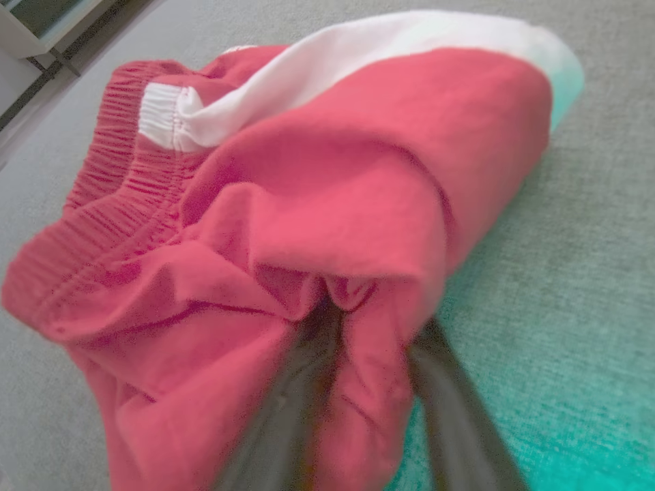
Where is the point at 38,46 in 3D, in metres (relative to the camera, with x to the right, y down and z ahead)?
(-1.302, -0.897, 1.662)

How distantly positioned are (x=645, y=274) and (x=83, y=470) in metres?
0.213

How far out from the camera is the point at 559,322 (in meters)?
0.077

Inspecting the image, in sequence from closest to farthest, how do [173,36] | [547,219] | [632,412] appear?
[632,412] → [547,219] → [173,36]

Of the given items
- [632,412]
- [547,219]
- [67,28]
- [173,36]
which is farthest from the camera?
[67,28]

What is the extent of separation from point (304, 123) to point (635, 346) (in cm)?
9.5

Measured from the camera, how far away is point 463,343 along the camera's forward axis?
3.37 inches

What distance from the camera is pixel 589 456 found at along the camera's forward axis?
0.203ft

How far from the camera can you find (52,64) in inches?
73.97

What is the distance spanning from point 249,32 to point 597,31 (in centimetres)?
20.9

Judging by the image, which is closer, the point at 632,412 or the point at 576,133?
the point at 632,412

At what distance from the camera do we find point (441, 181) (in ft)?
0.231

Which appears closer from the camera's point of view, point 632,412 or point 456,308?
point 632,412

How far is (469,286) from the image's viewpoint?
0.300 ft

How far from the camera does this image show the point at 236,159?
10.1 cm

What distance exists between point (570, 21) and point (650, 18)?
0.086 feet

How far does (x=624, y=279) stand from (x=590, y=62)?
8.0 cm

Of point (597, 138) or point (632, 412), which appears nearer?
point (632, 412)

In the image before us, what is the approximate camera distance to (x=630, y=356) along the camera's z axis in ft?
0.218

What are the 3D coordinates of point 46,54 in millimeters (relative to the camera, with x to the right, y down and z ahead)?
(-1396, -951, 1831)

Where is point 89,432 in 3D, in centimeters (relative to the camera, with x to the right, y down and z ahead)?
(-10.3, 8.1, 14.7)

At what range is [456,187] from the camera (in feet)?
0.232
